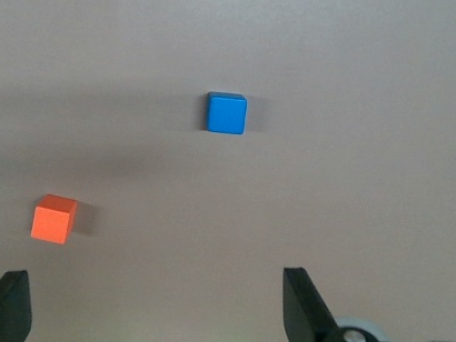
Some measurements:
If the orange cube at (55, 214)'s image x-coordinate (increasing rightward) were mistakenly reported using the blue block at (225, 109)'s, would the value be too small or too large? Answer in JSON.
Answer:
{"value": "too large"}
To find the orange cube at (55, 214) in the image after spotting the blue block at (225, 109), should I look left or right? Answer in JSON.
Answer:
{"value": "left"}
